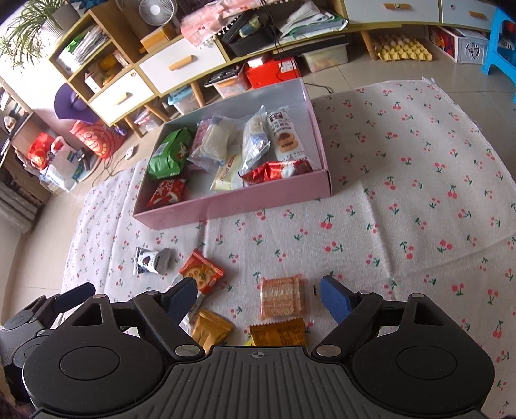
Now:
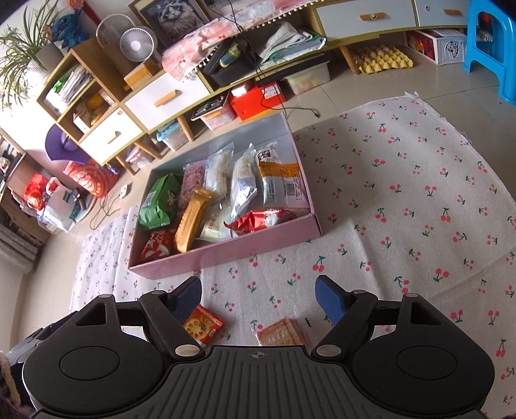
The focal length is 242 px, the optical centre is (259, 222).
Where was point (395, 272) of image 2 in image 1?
[401, 237]
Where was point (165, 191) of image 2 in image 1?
[177, 143]
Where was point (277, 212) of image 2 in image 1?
[295, 162]
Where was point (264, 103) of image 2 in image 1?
[280, 76]
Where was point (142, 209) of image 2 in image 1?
[152, 159]
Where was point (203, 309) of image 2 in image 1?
[205, 259]
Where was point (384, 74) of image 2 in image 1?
[402, 63]
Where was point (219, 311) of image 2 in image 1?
[222, 262]
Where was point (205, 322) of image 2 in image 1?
[206, 272]
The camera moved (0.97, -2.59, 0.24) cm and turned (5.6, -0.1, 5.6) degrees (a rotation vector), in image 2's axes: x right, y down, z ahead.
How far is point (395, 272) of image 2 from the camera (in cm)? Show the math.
Match in image 1: (401, 237)
Lens distortion: too large to triangulate
Depth by eye ≈ 19.7 cm
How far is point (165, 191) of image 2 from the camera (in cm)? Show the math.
Match in image 1: (177, 143)
Lens distortion: too large to triangulate
Depth by eye ≈ 33.5 cm
